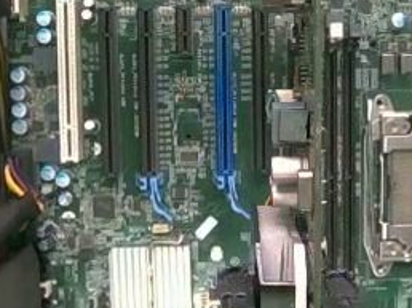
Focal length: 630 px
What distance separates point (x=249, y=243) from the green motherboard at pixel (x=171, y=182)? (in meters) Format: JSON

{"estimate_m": 0.055}

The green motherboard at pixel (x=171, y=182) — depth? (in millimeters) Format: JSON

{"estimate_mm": 348}

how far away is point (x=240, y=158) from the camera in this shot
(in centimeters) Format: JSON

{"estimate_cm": 34.5}

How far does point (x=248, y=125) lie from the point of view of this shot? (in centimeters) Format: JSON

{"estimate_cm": 34.2}

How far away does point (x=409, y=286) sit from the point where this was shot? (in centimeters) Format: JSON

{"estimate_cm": 35.5}

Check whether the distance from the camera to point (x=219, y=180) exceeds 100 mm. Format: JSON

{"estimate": true}

